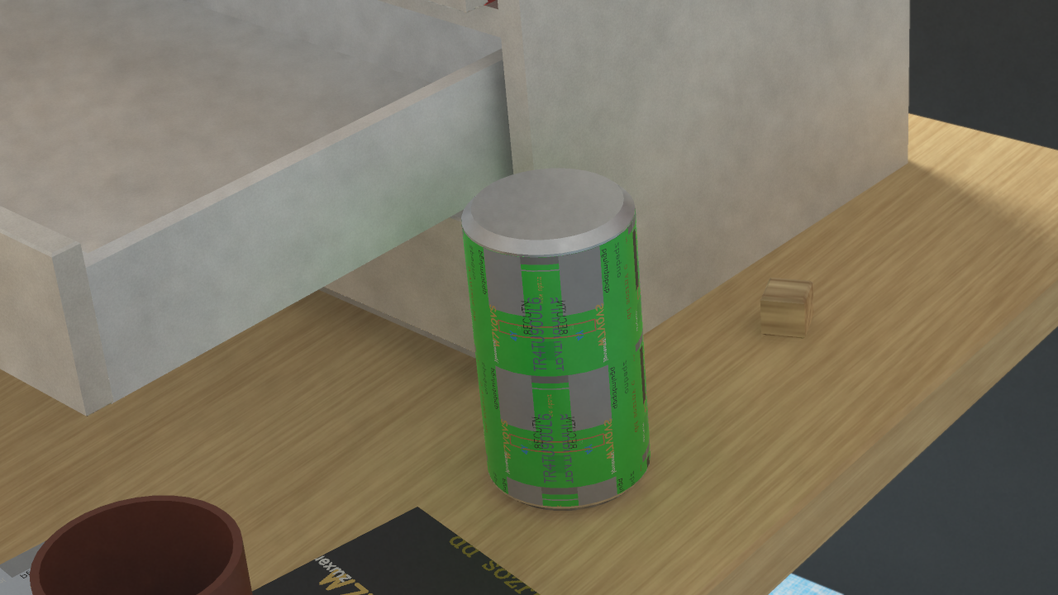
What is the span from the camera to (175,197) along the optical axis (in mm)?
897

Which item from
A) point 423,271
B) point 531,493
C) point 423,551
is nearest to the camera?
point 423,551

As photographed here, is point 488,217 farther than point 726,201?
No

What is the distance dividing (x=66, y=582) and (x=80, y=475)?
7.84 inches

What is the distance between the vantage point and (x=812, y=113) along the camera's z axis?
1.003m

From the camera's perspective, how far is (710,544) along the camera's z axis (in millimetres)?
820

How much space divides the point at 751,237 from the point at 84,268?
366mm

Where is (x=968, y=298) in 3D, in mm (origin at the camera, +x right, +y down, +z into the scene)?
(197, 1, 961)

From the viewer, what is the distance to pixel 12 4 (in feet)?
3.618

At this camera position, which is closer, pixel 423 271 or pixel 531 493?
pixel 531 493

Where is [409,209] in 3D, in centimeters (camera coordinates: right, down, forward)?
(-4.7, -3.5, 84.9)

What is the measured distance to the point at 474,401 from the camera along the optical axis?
920 millimetres

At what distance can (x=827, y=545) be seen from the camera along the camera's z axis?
1.800 metres

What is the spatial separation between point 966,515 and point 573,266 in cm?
97.3

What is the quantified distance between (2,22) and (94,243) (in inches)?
10.30

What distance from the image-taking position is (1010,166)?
1.068 meters

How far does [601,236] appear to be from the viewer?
2.588 ft

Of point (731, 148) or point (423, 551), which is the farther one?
point (731, 148)

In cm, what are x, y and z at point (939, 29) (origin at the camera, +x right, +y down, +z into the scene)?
(28.7, -18.8, 150.0)

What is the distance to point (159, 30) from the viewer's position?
3.468 feet

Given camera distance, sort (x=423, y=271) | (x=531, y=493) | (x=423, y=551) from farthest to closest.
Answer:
(x=423, y=271) > (x=531, y=493) > (x=423, y=551)

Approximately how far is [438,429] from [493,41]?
0.171 m

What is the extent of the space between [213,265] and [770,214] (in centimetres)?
31.9
